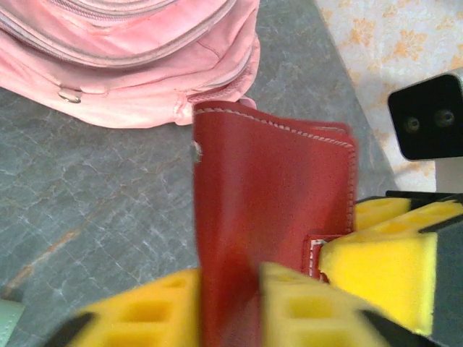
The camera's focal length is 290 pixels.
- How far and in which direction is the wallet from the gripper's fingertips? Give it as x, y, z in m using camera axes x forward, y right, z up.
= (0.004, 0.015, 0.034)
